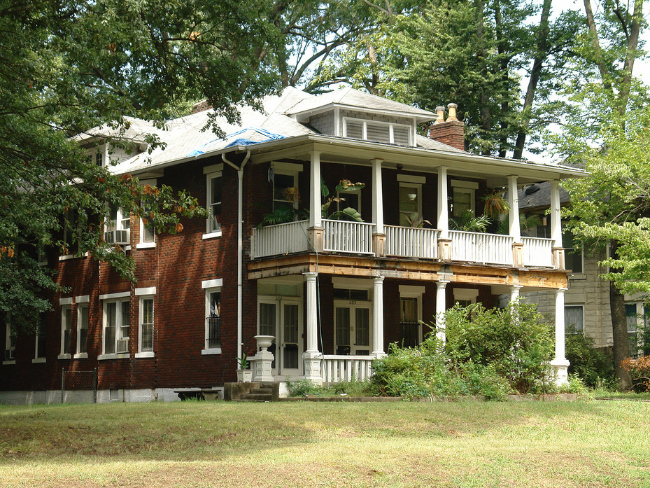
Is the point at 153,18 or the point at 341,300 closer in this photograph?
the point at 153,18

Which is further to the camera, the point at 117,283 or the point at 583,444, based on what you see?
the point at 117,283

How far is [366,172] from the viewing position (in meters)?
27.1

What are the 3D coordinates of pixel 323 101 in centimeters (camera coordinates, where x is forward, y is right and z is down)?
(2755, -4, -421)

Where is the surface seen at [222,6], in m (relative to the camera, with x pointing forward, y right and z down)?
(15.34, -1.68, -3.91)

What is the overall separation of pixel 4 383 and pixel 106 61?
19.7 meters

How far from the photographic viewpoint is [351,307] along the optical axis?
87.4 ft

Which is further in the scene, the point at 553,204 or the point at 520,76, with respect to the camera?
the point at 520,76

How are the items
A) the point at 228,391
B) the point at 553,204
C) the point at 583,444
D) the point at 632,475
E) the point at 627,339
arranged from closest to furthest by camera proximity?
the point at 632,475, the point at 583,444, the point at 228,391, the point at 553,204, the point at 627,339

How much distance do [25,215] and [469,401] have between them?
9.56 m

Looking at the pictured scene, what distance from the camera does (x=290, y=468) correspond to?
11351 millimetres

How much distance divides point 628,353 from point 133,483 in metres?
25.8

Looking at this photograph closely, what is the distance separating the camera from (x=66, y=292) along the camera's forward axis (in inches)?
1152

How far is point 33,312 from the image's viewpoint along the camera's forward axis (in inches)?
1096

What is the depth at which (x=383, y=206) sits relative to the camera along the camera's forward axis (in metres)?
26.7

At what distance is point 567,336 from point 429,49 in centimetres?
1270

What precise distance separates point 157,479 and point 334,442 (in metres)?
4.18

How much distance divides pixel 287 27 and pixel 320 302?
2290cm

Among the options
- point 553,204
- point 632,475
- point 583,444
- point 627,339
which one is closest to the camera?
point 632,475

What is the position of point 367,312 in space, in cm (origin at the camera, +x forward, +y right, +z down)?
(2707, 123, 198)

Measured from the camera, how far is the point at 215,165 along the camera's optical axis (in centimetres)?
2589

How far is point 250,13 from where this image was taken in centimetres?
1547

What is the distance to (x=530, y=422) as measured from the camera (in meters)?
16.4
